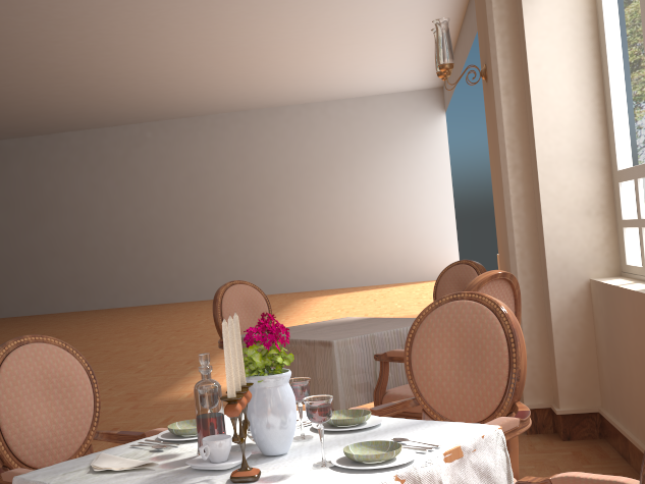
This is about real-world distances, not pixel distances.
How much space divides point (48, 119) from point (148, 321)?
538 cm

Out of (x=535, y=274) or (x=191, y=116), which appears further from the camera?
(x=191, y=116)

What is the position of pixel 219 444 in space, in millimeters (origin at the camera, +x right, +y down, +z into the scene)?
(-212, 417, 1846)

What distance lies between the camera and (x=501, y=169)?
190 inches

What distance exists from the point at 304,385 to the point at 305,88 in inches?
617

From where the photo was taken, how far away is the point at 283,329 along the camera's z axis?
192 cm

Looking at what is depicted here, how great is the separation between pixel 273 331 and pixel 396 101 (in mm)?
17632

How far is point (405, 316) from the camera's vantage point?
11858 millimetres

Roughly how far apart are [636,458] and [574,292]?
36.5 inches

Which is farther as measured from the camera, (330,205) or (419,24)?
(330,205)

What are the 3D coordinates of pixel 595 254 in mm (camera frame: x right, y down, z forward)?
(1348, 61, 4587)

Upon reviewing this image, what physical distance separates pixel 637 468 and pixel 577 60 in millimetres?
1968

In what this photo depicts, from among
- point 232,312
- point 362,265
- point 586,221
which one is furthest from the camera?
point 362,265

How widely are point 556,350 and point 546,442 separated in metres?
0.47

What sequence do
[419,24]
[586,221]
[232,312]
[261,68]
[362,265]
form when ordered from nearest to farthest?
[586,221], [232,312], [419,24], [261,68], [362,265]

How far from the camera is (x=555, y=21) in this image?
15.1 feet

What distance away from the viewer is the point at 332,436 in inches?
81.5

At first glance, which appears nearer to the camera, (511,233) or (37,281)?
(511,233)

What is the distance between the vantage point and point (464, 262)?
511 centimetres

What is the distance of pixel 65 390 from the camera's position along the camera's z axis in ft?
8.49

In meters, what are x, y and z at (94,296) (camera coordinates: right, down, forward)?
(-5.08, 1.20, 19.79)

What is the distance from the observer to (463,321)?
106 inches

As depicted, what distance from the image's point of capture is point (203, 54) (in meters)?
13.4
